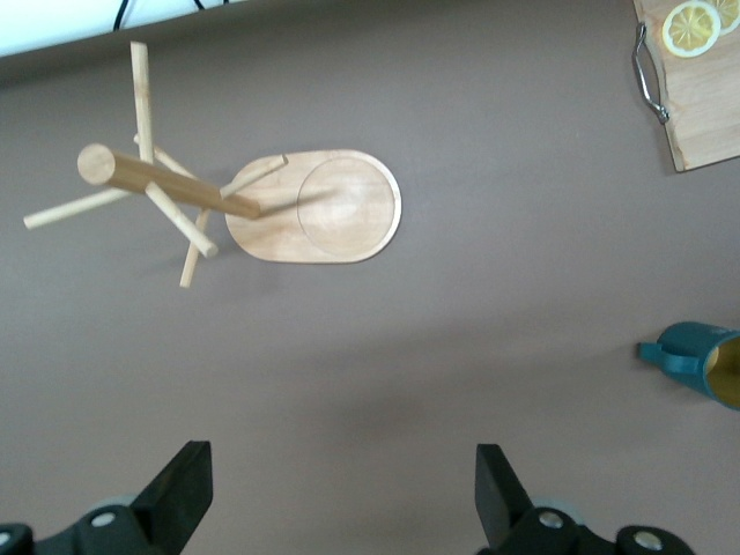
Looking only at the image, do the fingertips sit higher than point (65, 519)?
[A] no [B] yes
B
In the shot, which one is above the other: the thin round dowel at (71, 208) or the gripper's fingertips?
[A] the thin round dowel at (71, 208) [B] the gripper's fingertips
A
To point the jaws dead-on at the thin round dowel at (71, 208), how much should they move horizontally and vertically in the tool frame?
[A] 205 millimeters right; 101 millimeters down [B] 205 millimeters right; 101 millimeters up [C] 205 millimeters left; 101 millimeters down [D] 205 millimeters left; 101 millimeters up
D
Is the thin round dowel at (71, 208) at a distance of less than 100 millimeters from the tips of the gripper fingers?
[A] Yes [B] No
B
